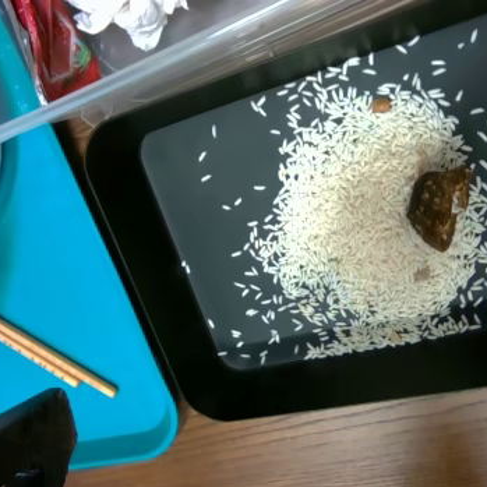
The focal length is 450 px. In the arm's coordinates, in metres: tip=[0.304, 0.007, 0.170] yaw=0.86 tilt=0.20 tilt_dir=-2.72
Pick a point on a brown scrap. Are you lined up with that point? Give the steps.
Brown scrap: at (440, 193)
Going straight down, the gripper lands at: (342, 210)
Gap right in the picture ≈ 0.047 m
Gap up in the picture ≈ 0.017 m
Picture right, in the arm's axes = (cos(yaw), sin(yaw)) = (cos(0.86), sin(0.86)) = (0.652, 0.758)
Picture up, in the arm's axes = (-sin(yaw), cos(yaw)) = (-0.758, 0.652)
Move = gap right * picture right + gap up * picture up = 0.047 * (0.652, 0.758) + 0.017 * (-0.758, 0.652) = (0.018, 0.047) m
Goal = tip + move = (0.304, 0.007) + (0.018, 0.047) = (0.322, 0.054) m
Length of the move = sqrt(0.018^2 + 0.047^2) = 0.050 m
Lined up (within 0.02 m)? 0.050 >= 0.02, so no
